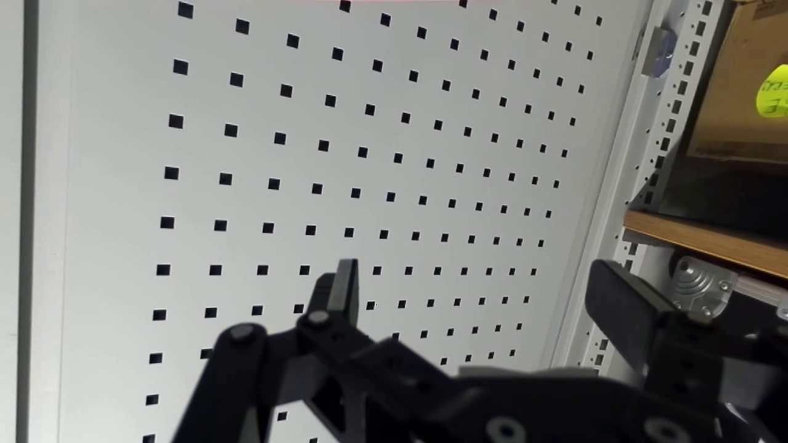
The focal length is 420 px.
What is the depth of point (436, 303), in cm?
45.8
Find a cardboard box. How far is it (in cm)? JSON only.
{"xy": [733, 117], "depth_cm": 51.8}
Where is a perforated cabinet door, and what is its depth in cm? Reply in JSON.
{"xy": [425, 184], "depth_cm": 41.4}
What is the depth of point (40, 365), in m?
0.307
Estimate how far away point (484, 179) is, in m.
0.448
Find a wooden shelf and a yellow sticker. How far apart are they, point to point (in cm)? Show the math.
Wooden shelf: at (707, 240), depth ≈ 47.5 cm
Yellow sticker: at (775, 91), depth ≈ 47.5 cm
Difference across the image ≈ 18.4 cm
Depth difference = 47.5 − 47.5 = 0.0 cm
Total distance = √(difference across the image² + depth difference²) = √(18.4² + 0.0²) = 18.4 cm
